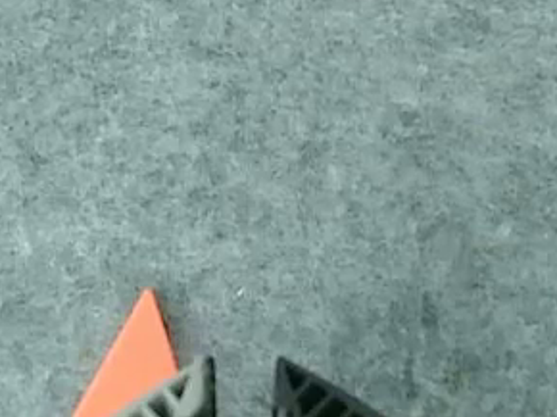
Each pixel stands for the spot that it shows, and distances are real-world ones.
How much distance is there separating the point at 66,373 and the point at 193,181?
0.057 meters

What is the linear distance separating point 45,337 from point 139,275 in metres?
0.026

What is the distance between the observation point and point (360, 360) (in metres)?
0.203

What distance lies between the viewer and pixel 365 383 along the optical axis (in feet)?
0.658

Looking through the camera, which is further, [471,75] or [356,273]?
[471,75]

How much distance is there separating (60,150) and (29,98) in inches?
0.68

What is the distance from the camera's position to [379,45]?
0.245m

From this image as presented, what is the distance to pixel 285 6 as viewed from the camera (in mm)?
248

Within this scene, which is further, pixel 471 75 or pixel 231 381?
pixel 471 75

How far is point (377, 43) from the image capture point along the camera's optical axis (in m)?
0.246

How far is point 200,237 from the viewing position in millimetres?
214

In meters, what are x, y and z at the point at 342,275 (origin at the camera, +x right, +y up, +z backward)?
(0.016, -0.017, -0.213)

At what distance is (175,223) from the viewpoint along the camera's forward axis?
8.47 inches

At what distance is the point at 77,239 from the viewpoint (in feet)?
0.693

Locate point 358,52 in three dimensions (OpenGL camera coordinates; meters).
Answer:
(0.022, 0.043, -0.244)

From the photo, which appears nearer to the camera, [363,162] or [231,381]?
[231,381]

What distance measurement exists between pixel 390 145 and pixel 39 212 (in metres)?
0.091

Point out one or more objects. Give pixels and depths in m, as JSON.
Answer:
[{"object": "orange triangle", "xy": [129, 369], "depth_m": 0.187}]
